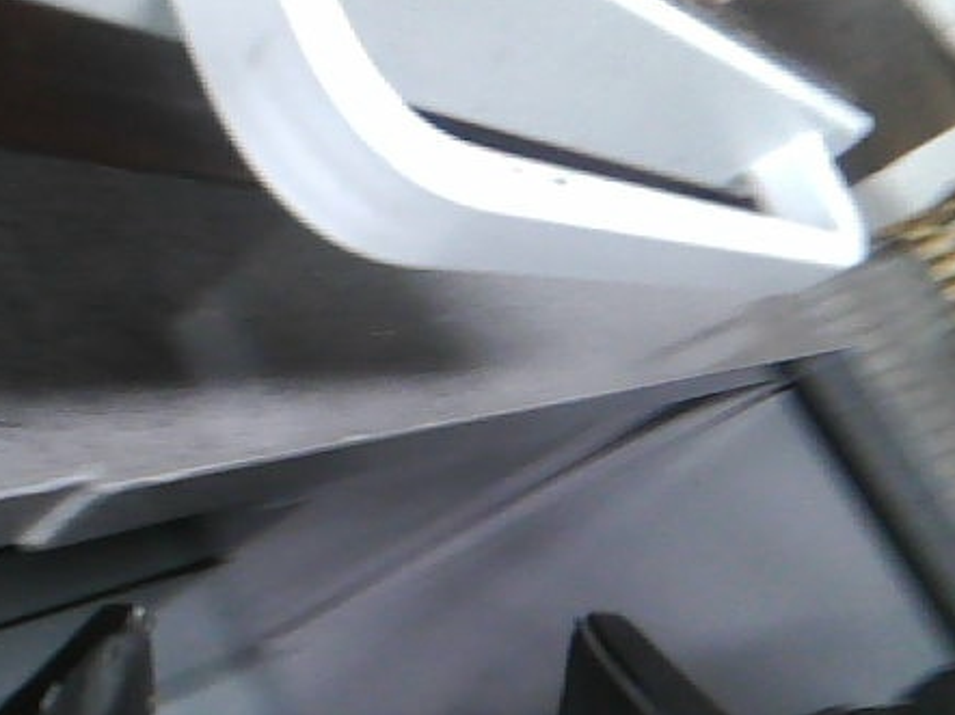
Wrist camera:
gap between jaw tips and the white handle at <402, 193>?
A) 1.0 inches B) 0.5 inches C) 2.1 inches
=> C
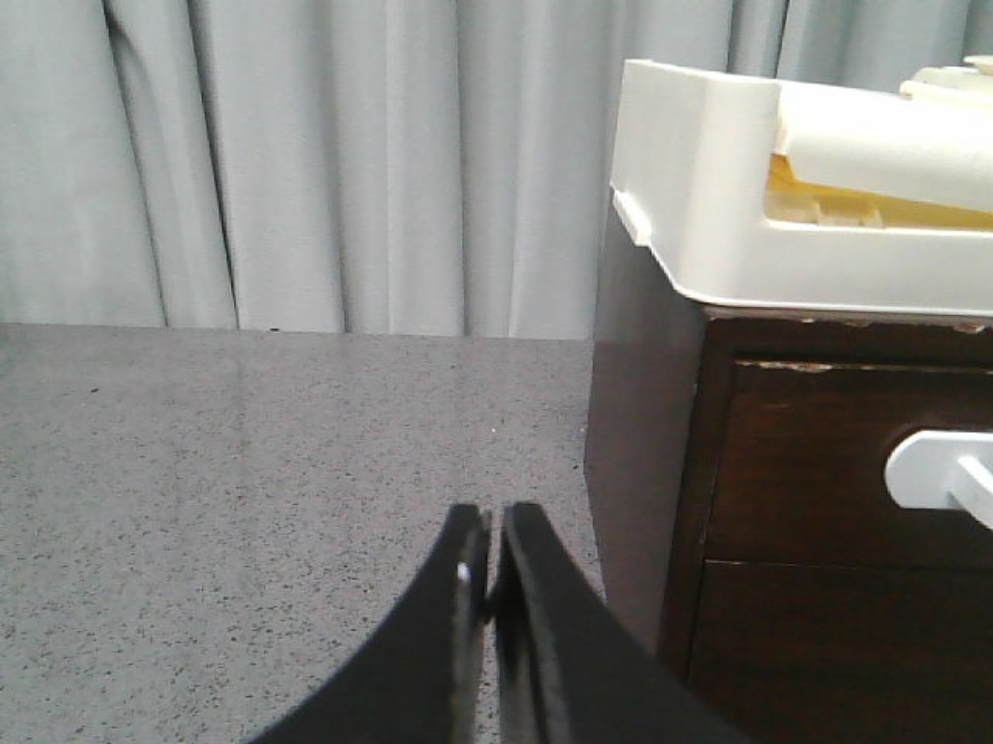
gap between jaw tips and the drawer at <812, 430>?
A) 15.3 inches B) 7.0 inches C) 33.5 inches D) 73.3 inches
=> B
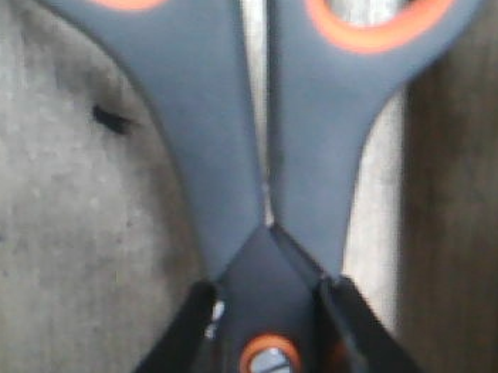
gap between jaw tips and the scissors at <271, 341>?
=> 0.3 inches.
